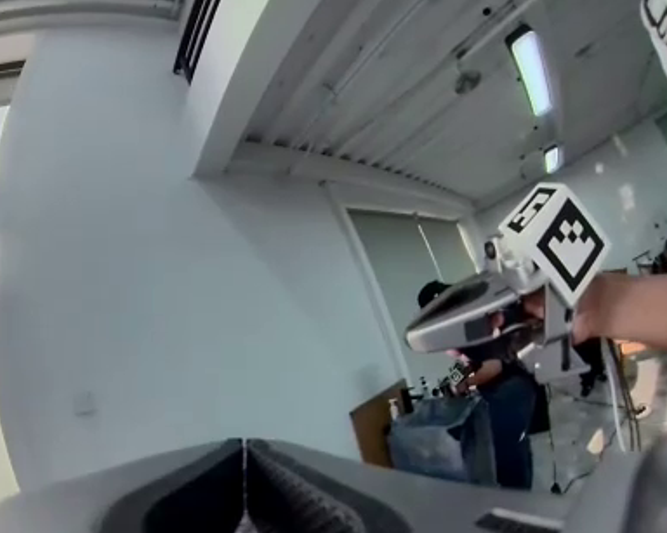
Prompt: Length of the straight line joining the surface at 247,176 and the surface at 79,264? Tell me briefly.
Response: About 1.23 m apart.

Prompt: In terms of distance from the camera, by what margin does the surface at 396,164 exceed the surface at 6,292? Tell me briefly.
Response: 2.55 m.

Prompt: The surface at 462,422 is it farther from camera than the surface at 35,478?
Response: yes

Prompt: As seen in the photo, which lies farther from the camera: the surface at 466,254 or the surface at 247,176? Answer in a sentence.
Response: The more distant is the surface at 466,254.

